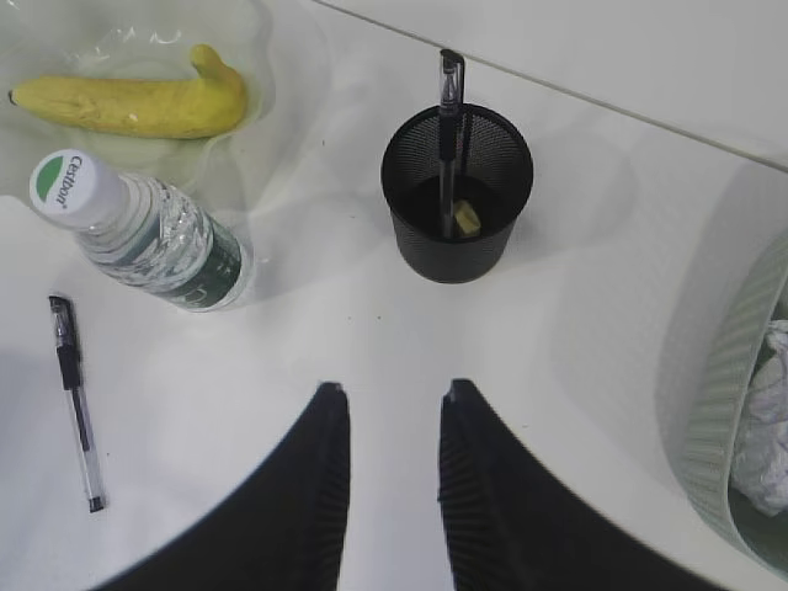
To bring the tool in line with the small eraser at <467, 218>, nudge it right.
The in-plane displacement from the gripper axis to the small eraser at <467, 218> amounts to 5.5 cm right and 5.8 cm down.
